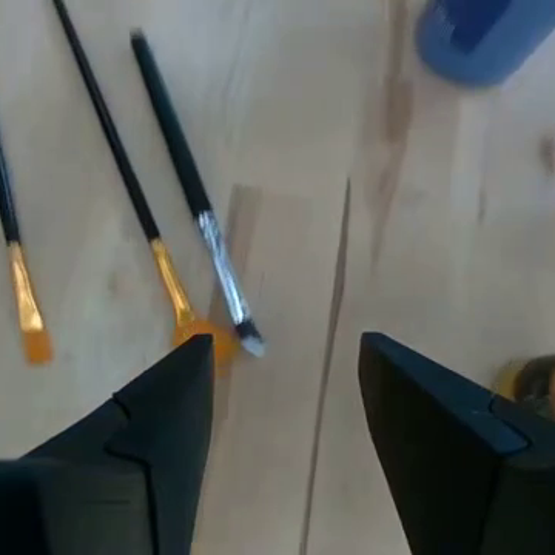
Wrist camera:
If the arm reached for the image centre instead of the grey-blue paint bottle at column 480, row 36, which way would it need to shift to reach the grey-blue paint bottle at column 480, row 36, right or left?
[1] right
[2] left
-> 1
Which side of the grey-blue paint bottle at column 480, row 36, left or right in the camera view, faces away from the thin paintbrush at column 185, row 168?
[1] left
[2] right
-> 2
If x were measured rightward from the left edge, which of the thin paintbrush and the image centre would have the higher x, the centre or the object?
[1] the centre
[2] the object
-> 1
If the image were displayed upside down on a monitor, which of the thin paintbrush or the grey-blue paint bottle at column 480, row 36 would a viewer see further down the screen?
[1] the thin paintbrush
[2] the grey-blue paint bottle
-> 2
